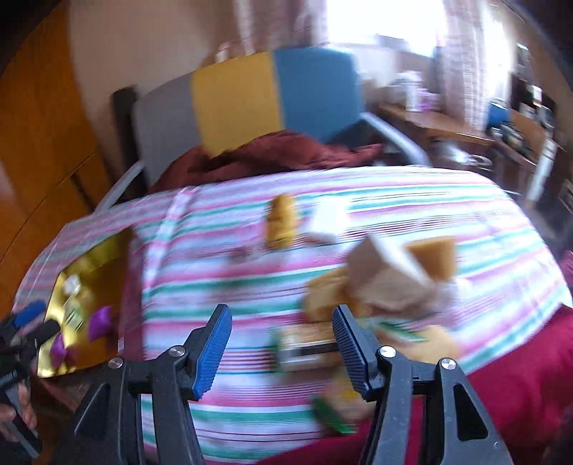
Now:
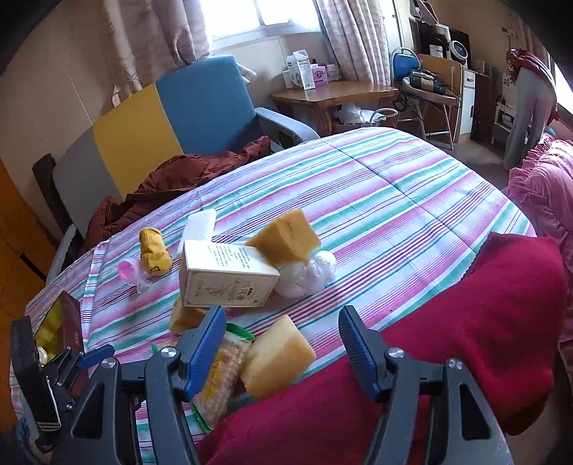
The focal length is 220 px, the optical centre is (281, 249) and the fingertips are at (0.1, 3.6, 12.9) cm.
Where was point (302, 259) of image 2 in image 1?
[446, 280]
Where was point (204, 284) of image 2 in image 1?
[390, 279]
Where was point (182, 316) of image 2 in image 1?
[334, 302]
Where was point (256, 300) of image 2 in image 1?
[402, 305]
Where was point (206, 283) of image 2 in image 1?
[392, 279]
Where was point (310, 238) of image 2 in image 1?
[454, 264]
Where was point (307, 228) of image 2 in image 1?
[453, 255]
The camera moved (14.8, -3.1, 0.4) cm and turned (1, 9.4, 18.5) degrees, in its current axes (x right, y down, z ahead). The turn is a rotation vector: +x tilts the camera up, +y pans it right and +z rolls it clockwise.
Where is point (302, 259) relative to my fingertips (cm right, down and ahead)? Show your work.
Match in image 1: (446, 280)
Lens distortion: too large to triangulate
Depth by eye ≈ 23.5 cm
Right of the camera = (x − centre x) × depth ÷ focal length = (302 − 281) × 23.5 ÷ 220 = 2.2 cm
Down from the camera = (y − centre y) × depth ÷ focal length = (259 − 249) × 23.5 ÷ 220 = 1.1 cm
From the fingertips = (right, down, depth) − fingertips = (2.2, 1.1, 23.5) − (0.1, 3.6, 12.9) = (2.1, -2.5, 10.6) cm
Between the fingers? no
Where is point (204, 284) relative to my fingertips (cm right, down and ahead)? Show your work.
Match in image 1: (390, 279)
Lens distortion: too large to triangulate
Depth by eye ≈ 19.6 cm
Right of the camera ≈ -7.2 cm
Down from the camera ≈ 3.2 cm
From the fingertips = (right, down, depth) − fingertips = (-7.2, 3.2, 19.6) − (0.1, 3.6, 12.9) = (-7.3, -0.4, 6.7) cm
Between the fingers? no
